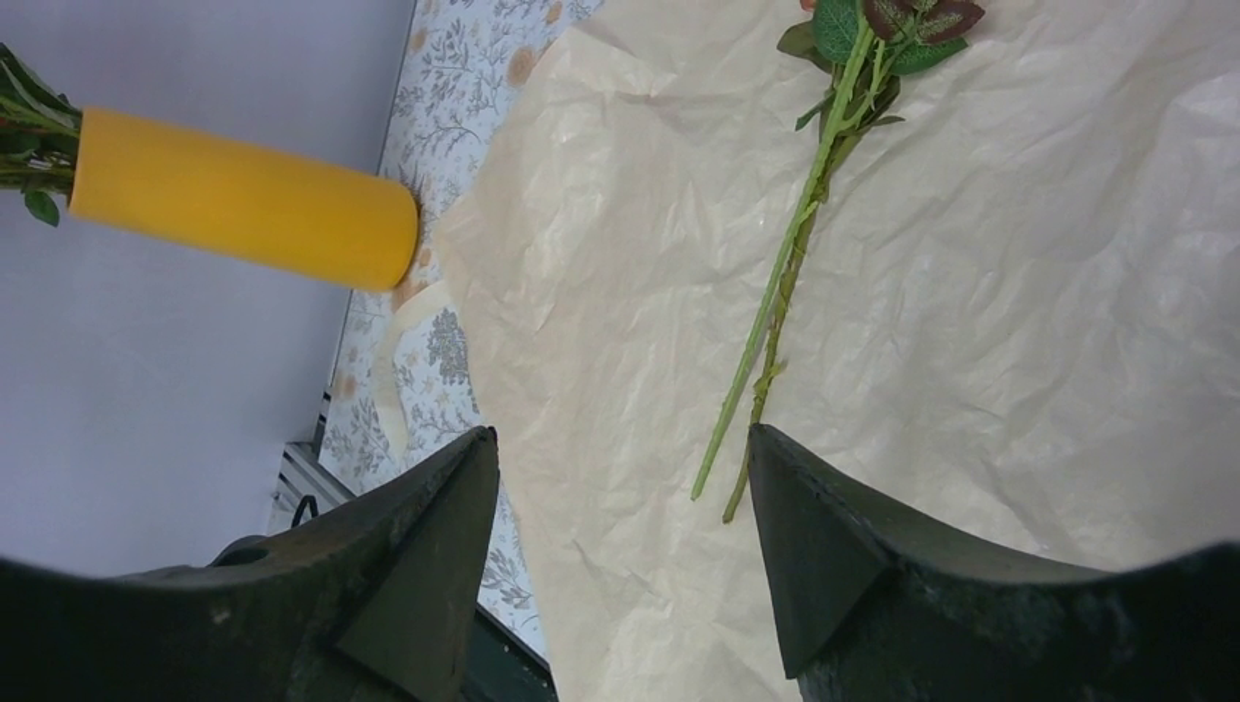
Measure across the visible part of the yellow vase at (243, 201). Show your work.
Actual size ≈ 10.5 cm
Opposite edges: (230, 254), (257, 147)
Size in pixels = √((257 - 230)² + (254 - 147)²) = 110 px
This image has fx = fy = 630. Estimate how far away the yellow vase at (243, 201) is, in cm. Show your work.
Distance from the camera = focal length · actual size / size in pixels = 630 · 10.5 / 110 = 60.1 cm
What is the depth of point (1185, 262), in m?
0.25
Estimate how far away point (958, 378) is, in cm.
29.7
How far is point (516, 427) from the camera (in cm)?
50.9
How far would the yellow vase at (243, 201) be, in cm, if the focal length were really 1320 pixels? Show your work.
Distance from the camera = focal length · actual size / size in pixels = 1320 · 10.5 / 110 = 126.0 cm
